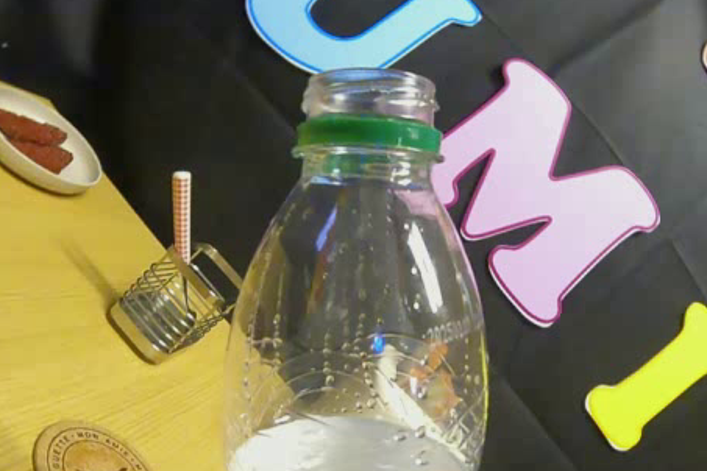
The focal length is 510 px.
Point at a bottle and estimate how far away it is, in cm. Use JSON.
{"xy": [353, 348], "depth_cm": 9.8}
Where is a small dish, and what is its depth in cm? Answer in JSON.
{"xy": [5, 99], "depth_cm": 55.9}
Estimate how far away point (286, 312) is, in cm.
10.1
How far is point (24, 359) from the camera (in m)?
0.30
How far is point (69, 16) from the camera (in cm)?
68.6
